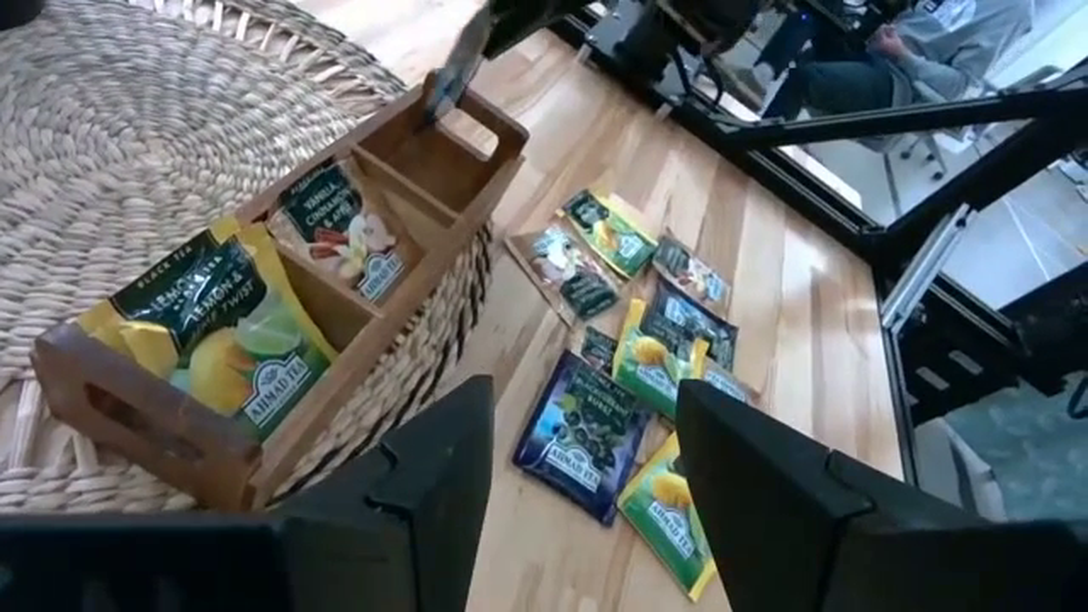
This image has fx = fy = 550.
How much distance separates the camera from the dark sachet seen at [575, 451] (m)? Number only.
0.293
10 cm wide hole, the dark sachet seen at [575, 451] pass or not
Yes.
